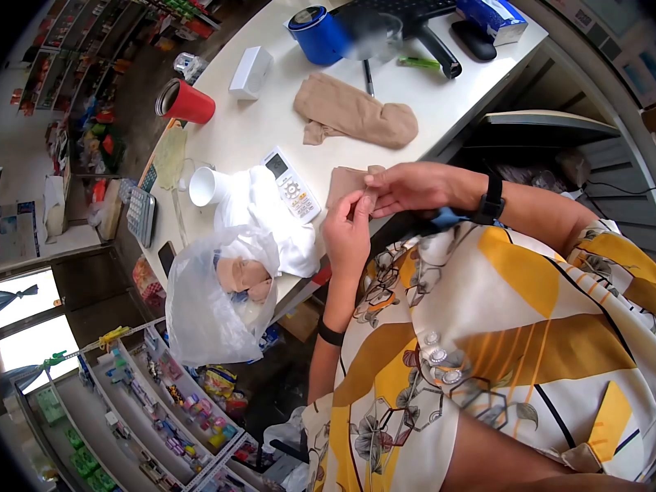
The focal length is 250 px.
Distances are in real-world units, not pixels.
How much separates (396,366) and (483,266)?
0.414ft

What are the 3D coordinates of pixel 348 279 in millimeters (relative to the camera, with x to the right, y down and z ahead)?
(30, 48, 358)

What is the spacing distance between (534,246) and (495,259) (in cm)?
5.7

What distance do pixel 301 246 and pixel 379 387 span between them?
0.915 ft

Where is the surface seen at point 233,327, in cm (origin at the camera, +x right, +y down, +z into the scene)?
(-18.5, 15.6, 44.9)

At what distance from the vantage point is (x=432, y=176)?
317mm

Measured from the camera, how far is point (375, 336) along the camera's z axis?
265 mm

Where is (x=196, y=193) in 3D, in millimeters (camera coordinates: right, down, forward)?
(-258, -104, 442)

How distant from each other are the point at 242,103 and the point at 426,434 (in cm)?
64.3

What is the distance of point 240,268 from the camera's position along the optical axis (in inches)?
18.40

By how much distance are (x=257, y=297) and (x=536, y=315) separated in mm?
462

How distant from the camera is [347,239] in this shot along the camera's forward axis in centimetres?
34.7

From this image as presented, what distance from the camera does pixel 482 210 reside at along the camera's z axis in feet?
0.963

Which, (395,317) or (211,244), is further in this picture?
(211,244)

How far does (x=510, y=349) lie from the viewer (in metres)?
0.137

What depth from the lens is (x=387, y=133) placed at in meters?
0.394

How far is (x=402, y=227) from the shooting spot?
1.489 meters

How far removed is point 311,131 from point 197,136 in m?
0.328

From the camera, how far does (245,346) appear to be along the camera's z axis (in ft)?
1.476
